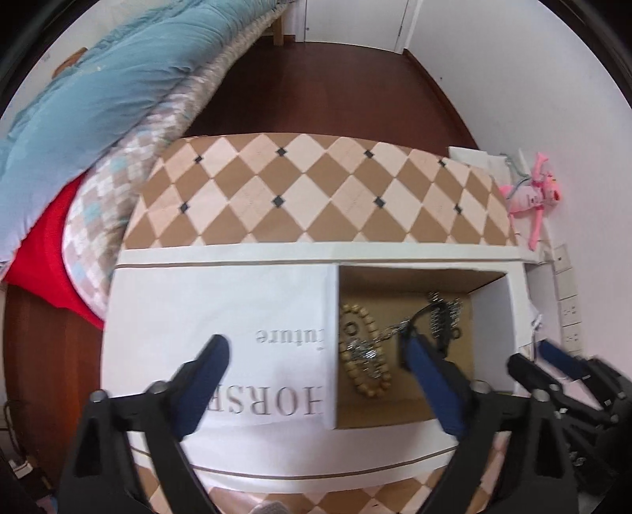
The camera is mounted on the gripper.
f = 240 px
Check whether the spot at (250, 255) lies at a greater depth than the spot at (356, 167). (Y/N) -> N
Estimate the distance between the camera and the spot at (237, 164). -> 29.2 centimetres
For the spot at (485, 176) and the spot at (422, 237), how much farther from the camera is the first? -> 5.3 centimetres
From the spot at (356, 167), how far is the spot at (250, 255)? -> 17.9 centimetres
